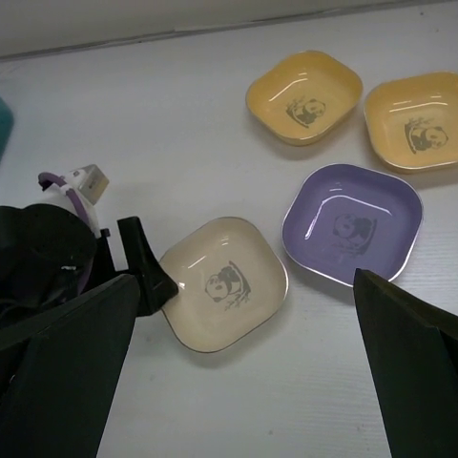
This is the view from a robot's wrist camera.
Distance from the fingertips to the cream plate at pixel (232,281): 0.314 meters.
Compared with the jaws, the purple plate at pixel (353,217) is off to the right.
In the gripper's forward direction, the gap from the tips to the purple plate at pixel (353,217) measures 0.228 meters.
